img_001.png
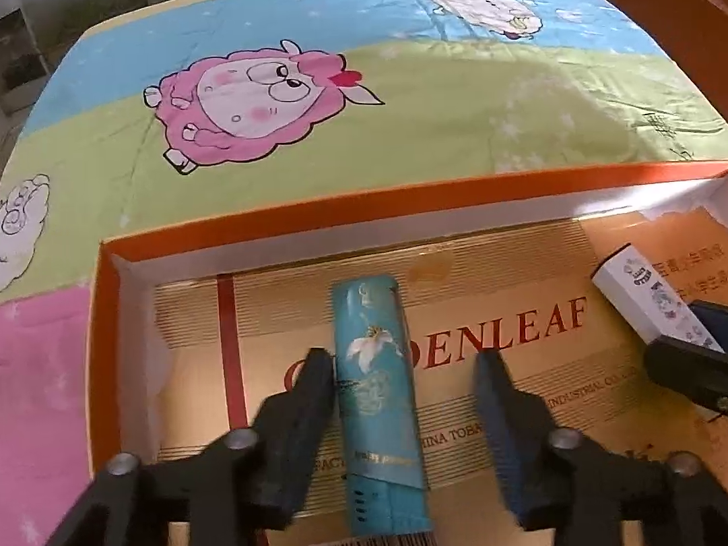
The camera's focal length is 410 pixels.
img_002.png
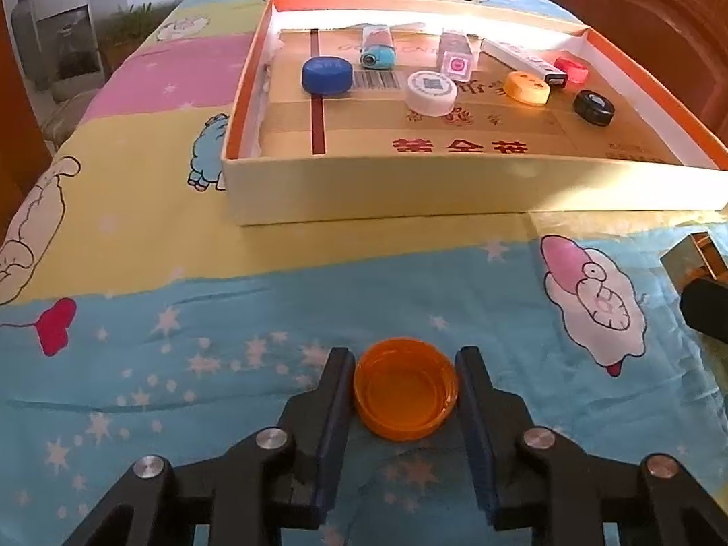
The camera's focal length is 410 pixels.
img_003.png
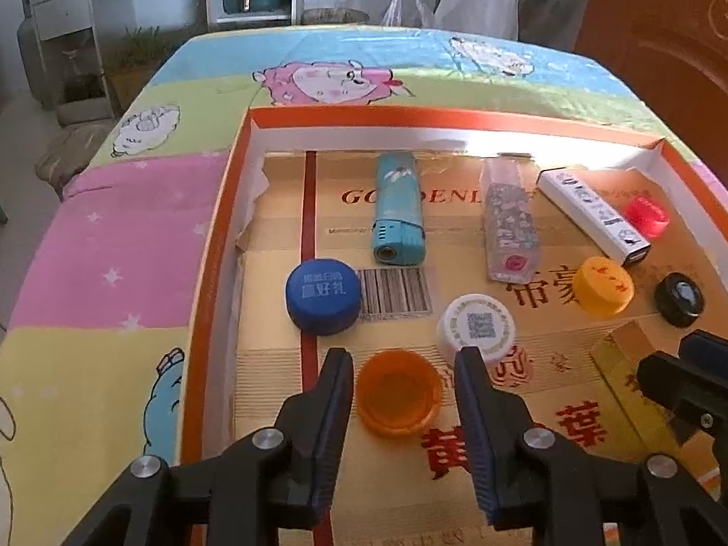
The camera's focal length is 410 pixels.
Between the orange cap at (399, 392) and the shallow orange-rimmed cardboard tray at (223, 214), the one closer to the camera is the orange cap.
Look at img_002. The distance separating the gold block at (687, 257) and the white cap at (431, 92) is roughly 15.5 centimeters.
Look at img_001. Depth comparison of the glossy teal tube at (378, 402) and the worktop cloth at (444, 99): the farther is the worktop cloth.
